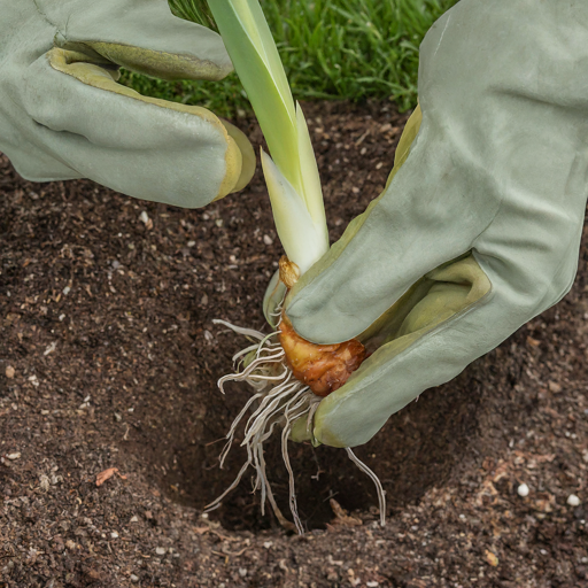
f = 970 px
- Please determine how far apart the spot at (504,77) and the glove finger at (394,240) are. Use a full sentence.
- Between the spot at (504,77) and the glove finger at (394,240), the distance is 66mm.
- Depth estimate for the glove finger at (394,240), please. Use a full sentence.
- The z-distance from the camera to the glove finger at (394,240) is 340mm.
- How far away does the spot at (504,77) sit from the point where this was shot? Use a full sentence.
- In this image, the depth of the spot at (504,77) is roughly 313mm.
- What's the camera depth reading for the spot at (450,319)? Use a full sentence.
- Relative to the camera, the spot at (450,319) sits at a depth of 345mm.
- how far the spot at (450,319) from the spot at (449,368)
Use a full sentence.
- The distance of the spot at (450,319) from the spot at (449,368) is about 22mm.
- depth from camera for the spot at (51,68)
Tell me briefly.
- The spot at (51,68) is at a depth of 357mm.
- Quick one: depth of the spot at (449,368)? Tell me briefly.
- The depth at the spot at (449,368) is 358mm.
